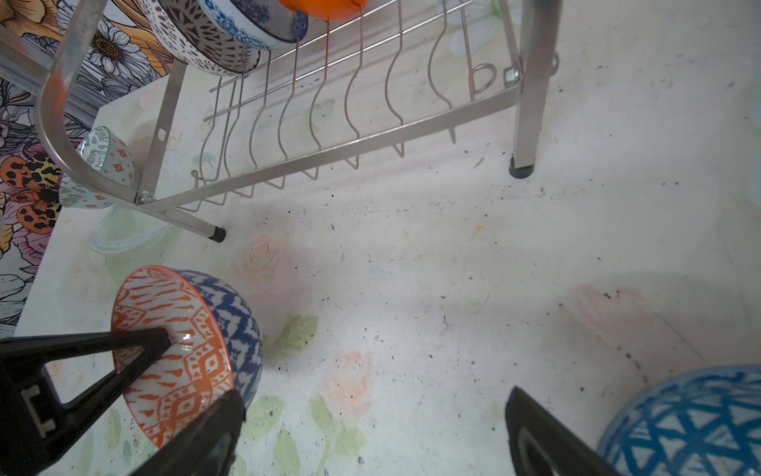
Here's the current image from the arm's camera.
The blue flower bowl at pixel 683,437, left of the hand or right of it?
right
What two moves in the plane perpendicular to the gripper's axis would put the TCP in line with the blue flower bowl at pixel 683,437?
147mm right and 41mm down
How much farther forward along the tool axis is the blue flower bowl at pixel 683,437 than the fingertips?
12mm
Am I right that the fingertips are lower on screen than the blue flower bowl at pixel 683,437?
no
